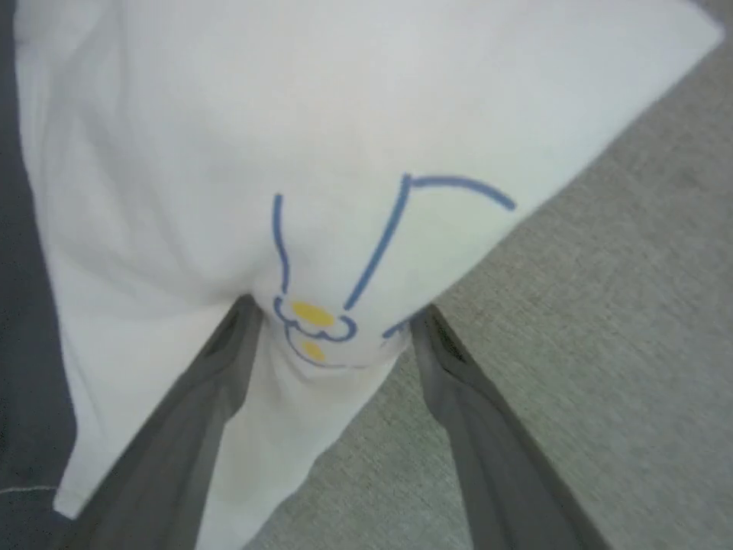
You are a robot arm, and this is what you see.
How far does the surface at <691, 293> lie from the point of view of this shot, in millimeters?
roughly 104 mm
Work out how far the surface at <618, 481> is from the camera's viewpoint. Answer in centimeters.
roughly 10.6 cm
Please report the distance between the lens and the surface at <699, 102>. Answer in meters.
roughly 0.105 m
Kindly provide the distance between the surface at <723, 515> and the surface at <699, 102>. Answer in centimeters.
roughly 10.9 cm
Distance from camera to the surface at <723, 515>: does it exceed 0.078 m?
yes
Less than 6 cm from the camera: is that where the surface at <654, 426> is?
no
